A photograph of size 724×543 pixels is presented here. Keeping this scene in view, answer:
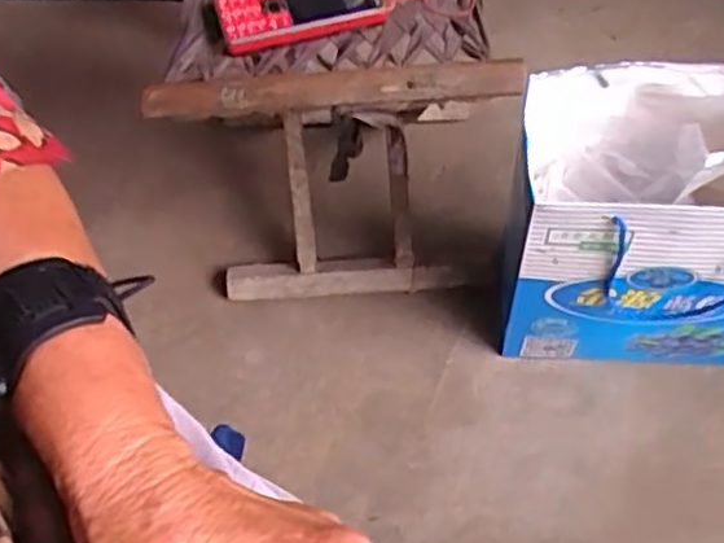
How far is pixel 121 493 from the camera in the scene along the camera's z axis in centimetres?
27.4

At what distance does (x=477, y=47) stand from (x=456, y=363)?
0.337 metres

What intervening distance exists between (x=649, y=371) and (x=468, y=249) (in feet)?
0.725

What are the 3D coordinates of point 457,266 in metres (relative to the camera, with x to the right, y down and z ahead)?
(0.101, -0.005, 0.886)

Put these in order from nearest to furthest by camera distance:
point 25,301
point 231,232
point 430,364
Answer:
point 25,301, point 430,364, point 231,232

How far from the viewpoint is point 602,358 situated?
32.62 inches

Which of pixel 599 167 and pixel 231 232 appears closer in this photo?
pixel 599 167

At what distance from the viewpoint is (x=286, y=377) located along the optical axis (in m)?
0.842

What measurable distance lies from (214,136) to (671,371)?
23.67 inches

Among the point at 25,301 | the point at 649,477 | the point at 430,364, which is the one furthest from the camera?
the point at 430,364

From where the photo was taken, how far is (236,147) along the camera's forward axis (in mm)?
1030

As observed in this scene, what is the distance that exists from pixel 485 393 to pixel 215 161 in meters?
0.437

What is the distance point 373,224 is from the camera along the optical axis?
96.4 centimetres

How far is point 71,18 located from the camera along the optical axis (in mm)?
1122

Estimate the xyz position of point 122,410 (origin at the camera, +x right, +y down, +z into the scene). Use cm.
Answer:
(-8.1, 4.7, 29.0)

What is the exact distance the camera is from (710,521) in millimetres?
743

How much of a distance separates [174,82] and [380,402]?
374mm

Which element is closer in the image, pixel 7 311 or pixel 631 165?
pixel 7 311

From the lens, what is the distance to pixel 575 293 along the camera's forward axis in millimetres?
703

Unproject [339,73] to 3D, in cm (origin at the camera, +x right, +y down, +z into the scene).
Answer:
(-1.6, -14.7, 62.6)

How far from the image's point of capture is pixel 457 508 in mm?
774

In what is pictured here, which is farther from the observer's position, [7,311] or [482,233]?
[482,233]

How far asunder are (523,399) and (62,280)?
23.09 inches
